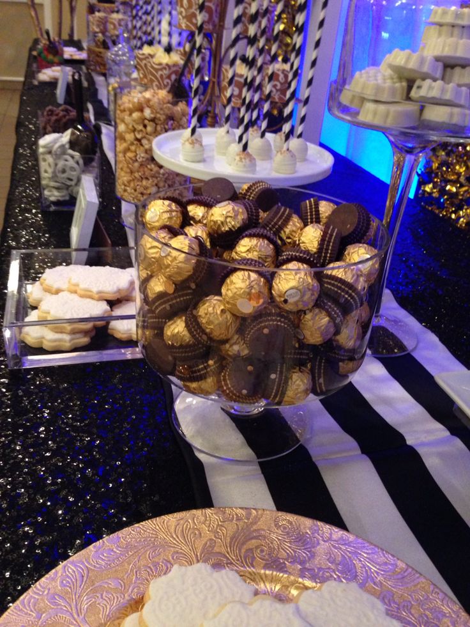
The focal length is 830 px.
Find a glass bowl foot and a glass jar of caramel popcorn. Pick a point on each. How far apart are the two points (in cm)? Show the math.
Glass bowl foot: at (239, 429), depth ≈ 72.8 cm
Glass jar of caramel popcorn: at (139, 139), depth ≈ 107.1 cm
Gap across the image ≈ 35.0 cm
Depth gap = 107.1 − 72.8 = 34.3 cm
Straight-line distance = √(gap across the image² + depth gap²) = √(35.0² + 34.3²) = 49.0 cm
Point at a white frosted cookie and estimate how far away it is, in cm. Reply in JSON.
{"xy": [258, 614], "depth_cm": 50.4}
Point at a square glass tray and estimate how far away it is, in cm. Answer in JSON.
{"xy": [22, 308], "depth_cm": 86.4}
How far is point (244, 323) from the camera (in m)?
0.614
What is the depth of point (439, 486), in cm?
69.0
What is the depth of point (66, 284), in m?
0.879
